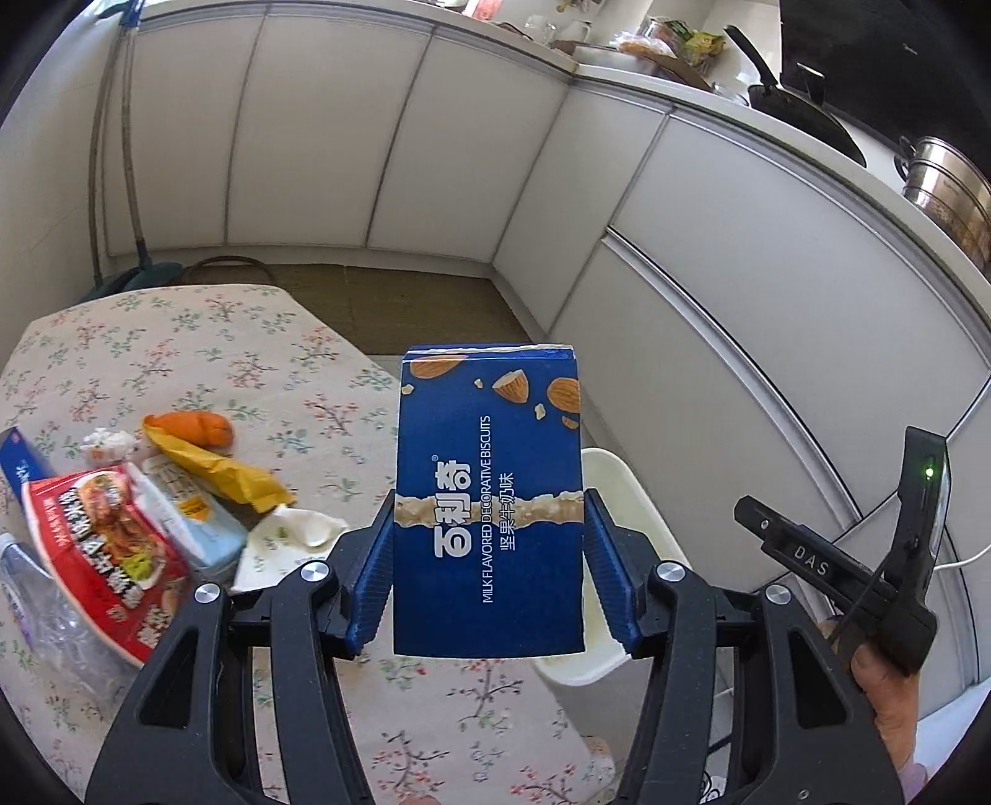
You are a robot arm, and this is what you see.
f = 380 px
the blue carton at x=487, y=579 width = 2.0 inches
